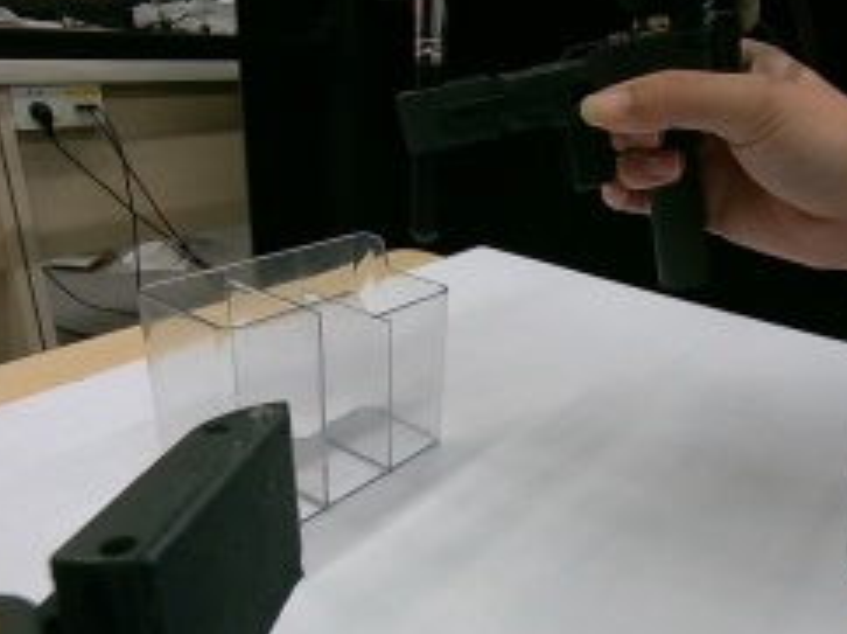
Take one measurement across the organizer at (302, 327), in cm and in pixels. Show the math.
True size ≈ 13.0 cm
Opposite edges: (154, 416), (441, 350)
Apparent size = √((441 − 154)² + (416 − 350)²) = 294 px
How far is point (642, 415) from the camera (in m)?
0.454
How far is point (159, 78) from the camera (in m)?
1.477
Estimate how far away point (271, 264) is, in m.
0.345
